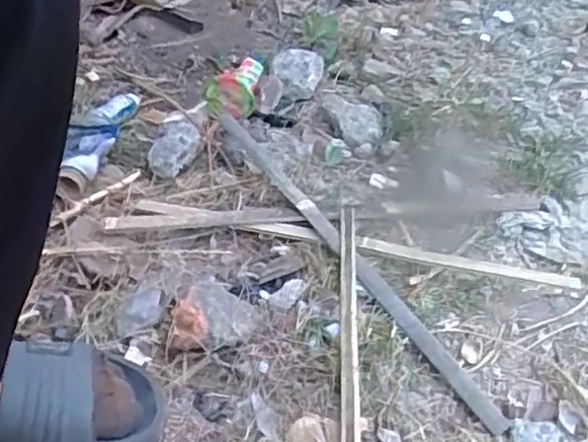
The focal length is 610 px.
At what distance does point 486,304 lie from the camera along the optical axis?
0.641 m

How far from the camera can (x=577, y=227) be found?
29.34 inches

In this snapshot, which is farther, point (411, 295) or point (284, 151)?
point (284, 151)

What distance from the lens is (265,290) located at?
25.00 inches

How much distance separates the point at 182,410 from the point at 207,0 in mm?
851

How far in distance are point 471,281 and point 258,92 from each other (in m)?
0.427

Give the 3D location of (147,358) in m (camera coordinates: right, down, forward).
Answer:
(-0.141, 0.132, 0.588)

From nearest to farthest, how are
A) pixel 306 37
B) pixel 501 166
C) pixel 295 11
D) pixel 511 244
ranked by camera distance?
pixel 511 244
pixel 501 166
pixel 306 37
pixel 295 11

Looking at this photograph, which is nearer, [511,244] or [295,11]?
[511,244]

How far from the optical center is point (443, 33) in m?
1.132

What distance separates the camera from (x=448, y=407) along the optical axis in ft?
1.831

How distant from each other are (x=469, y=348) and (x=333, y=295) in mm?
144

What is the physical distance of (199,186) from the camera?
0.780 metres

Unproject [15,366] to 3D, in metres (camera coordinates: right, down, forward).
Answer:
(-0.224, 0.117, 0.496)

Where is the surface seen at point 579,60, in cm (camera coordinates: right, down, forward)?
(50.2, -28.2, 107.0)

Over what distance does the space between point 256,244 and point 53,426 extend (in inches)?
11.70

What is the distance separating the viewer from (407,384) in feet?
1.849

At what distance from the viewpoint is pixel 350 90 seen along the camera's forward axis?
0.929 metres

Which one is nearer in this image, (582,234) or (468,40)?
(582,234)

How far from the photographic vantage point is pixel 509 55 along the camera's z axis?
1076 millimetres

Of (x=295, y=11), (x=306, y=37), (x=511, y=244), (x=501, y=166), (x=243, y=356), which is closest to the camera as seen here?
(x=243, y=356)

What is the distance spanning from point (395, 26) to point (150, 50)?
448 millimetres

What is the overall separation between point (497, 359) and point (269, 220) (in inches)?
11.35
